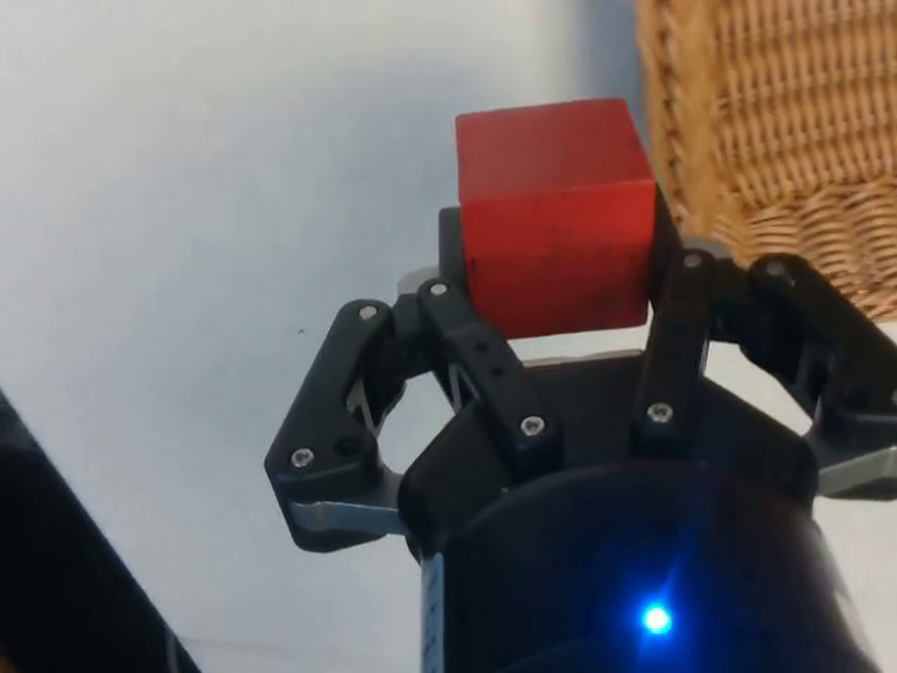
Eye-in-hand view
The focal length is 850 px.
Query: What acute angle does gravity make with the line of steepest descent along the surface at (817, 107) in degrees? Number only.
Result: 88
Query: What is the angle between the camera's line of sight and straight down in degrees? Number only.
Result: 40
